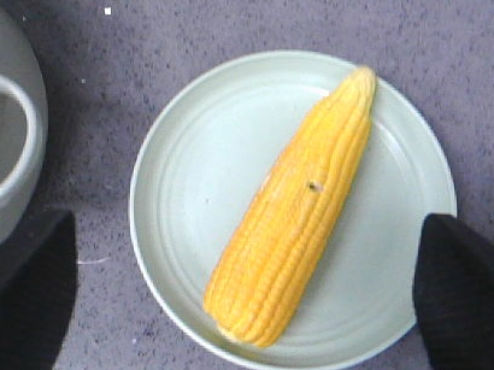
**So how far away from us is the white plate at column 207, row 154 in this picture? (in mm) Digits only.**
389

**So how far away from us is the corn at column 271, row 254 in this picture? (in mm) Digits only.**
327

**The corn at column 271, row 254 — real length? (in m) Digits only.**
0.177

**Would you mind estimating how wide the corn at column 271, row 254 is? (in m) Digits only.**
0.047

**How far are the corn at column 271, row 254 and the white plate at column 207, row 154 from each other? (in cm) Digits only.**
8.9

